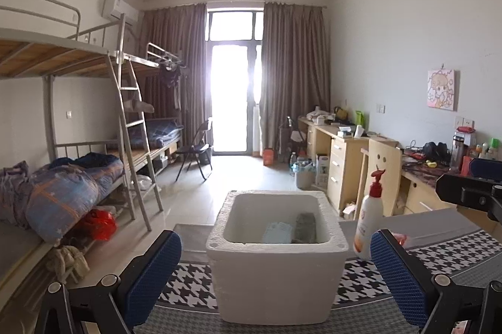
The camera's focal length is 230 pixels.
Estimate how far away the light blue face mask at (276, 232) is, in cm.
34.5
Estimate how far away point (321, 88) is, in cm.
369.5
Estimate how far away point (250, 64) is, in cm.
360.5
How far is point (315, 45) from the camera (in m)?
3.487
